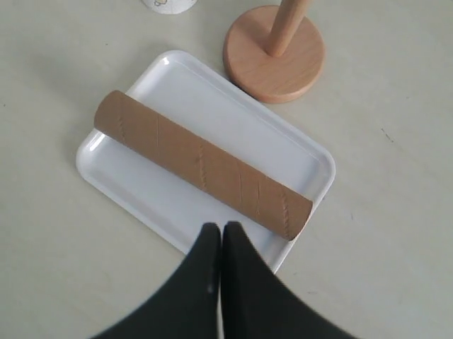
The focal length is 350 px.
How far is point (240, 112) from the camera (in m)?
0.437
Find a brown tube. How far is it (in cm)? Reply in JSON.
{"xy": [126, 120], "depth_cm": 36.7}
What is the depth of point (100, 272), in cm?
38.2
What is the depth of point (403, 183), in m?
0.435
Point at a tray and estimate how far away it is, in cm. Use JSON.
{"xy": [178, 86], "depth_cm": 43.9}
